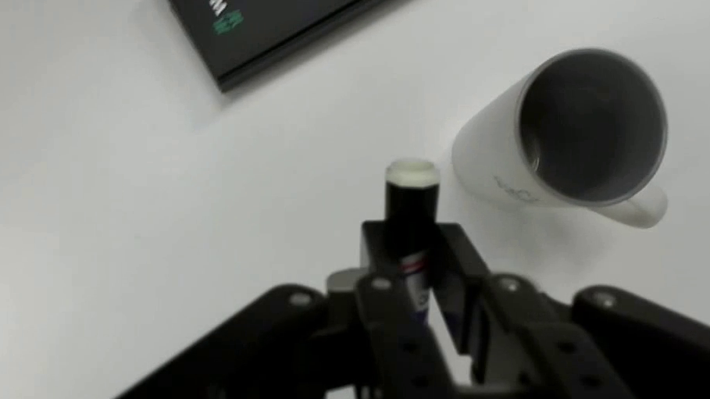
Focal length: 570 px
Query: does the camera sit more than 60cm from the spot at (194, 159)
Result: no
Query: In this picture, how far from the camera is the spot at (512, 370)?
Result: approximately 11.0cm
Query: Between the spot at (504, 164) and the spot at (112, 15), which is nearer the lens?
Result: the spot at (504, 164)
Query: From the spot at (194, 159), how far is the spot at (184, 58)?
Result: approximately 7.4cm
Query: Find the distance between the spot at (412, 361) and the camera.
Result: approximately 9.6cm
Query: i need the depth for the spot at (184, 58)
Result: approximately 40.9cm
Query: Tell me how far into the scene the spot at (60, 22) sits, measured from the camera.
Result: approximately 39.7cm
